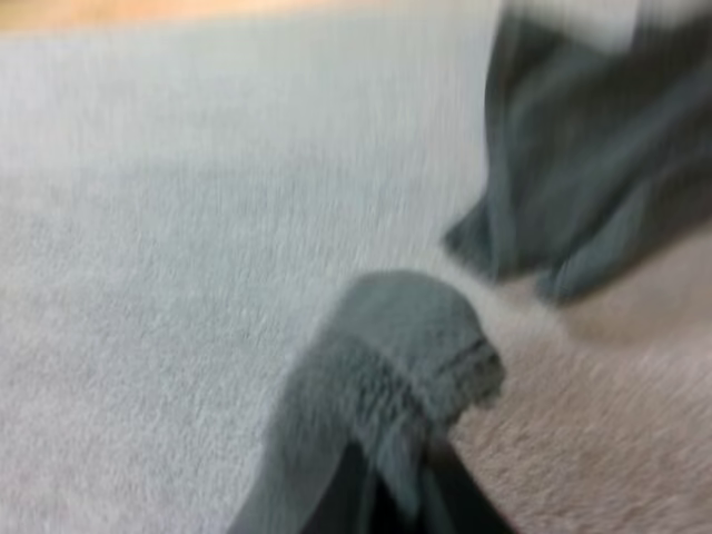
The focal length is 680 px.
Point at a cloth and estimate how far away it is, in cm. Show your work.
Location: (599, 138)
Endpoints: (577, 297), (580, 43)
Apparent size = sqrt((580 - 577)^2 + (297 - 43)^2) = 254 px
Real size ≈ 14.4 cm
Distance = focal length * real size / apparent size = 680 * 14.4 / 254 = 38.6 cm
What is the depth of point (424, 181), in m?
0.425
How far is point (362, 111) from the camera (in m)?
0.458
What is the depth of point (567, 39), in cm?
39.0
